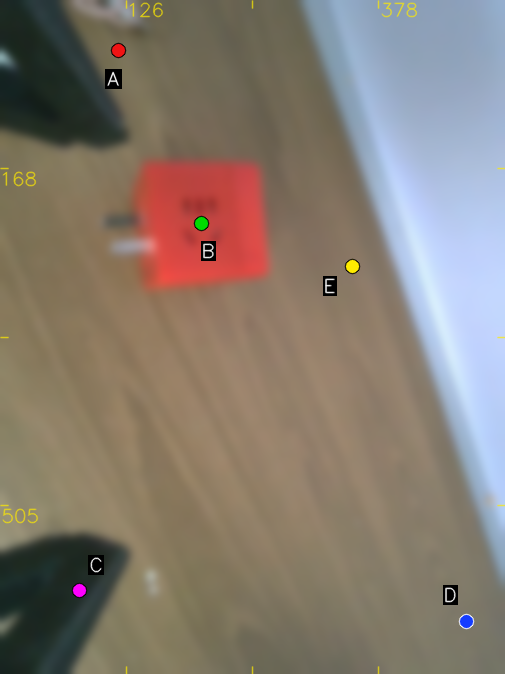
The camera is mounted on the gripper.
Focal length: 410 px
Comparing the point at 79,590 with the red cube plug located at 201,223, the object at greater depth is the red cube plug located at 201,223.
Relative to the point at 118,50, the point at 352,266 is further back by 7 centimeters.
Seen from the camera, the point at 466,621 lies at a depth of 38 centimeters.
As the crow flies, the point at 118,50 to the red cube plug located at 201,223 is 13 centimeters.
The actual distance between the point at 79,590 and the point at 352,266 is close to 27 centimeters.
